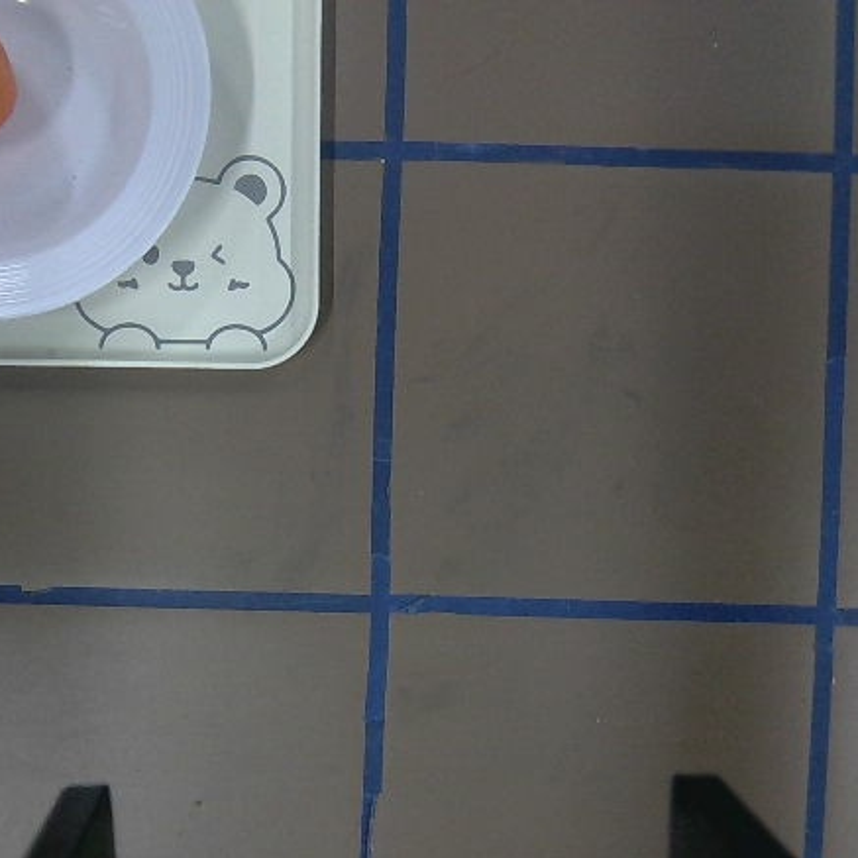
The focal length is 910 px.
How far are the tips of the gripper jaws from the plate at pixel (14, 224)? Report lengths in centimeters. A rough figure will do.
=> It's 41 cm.
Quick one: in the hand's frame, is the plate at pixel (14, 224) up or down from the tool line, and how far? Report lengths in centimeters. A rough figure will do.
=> Move the gripper 15 cm up.
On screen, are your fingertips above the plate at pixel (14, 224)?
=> No.
